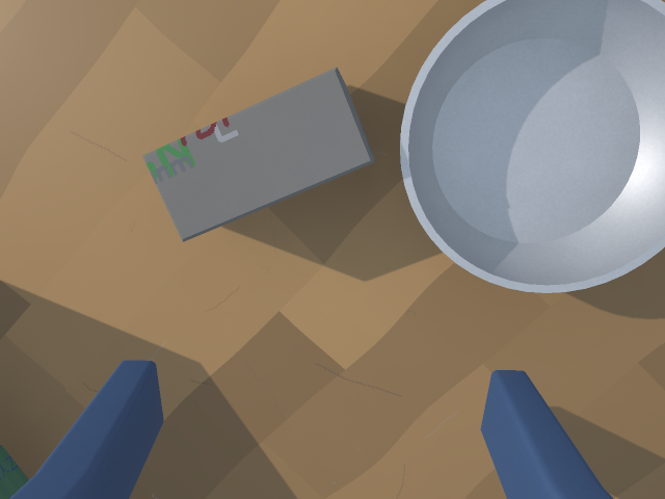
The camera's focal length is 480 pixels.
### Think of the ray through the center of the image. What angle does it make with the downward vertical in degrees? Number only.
13

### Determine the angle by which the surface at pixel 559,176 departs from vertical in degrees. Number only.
90

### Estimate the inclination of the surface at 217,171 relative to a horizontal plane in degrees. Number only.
0

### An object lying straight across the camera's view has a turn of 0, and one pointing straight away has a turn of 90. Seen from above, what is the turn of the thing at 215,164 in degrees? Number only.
23

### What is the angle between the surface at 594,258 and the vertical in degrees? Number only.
23

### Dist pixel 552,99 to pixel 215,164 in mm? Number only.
96

